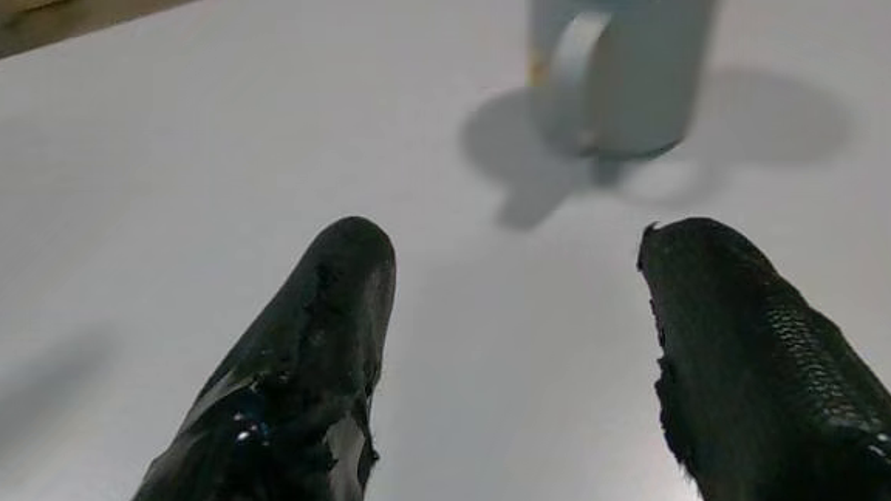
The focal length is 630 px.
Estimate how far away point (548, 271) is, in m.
0.23
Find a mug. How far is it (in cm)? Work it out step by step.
Location: (617, 30)
Edges: (528, 24), (706, 51)
Size in pixels = √((706 - 528)² + (51 - 24)²) = 180 px
True size ≈ 7.2 cm
Depth = focal length × true size / size in pixels = 630 × 7.2 / 180 = 25.2 cm
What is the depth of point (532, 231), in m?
0.25
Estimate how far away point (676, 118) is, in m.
0.27
